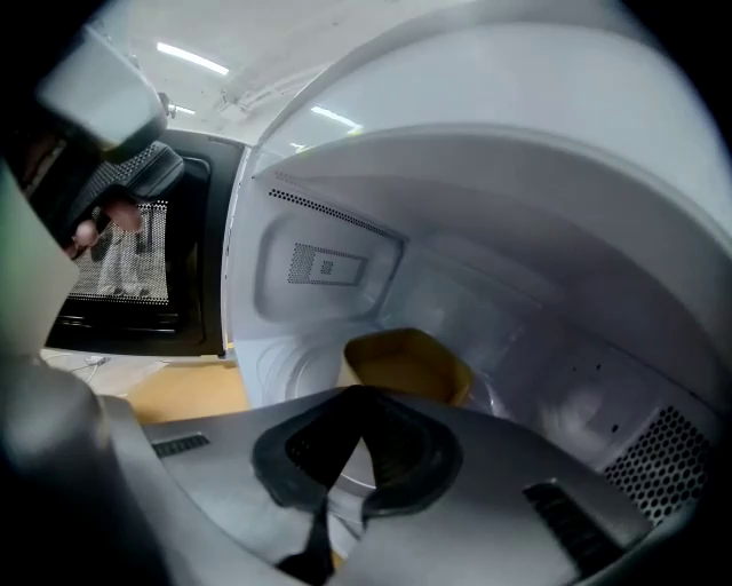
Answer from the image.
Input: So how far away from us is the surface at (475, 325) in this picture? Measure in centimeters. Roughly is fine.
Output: 24 centimeters
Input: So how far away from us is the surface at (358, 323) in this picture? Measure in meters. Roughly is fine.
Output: 0.31 meters
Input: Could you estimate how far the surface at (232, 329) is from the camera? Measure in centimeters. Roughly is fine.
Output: 17 centimeters
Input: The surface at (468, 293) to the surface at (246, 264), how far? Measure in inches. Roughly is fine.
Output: 12 inches
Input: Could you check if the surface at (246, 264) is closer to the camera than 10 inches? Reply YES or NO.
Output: YES
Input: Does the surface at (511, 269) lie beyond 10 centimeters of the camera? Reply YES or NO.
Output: YES
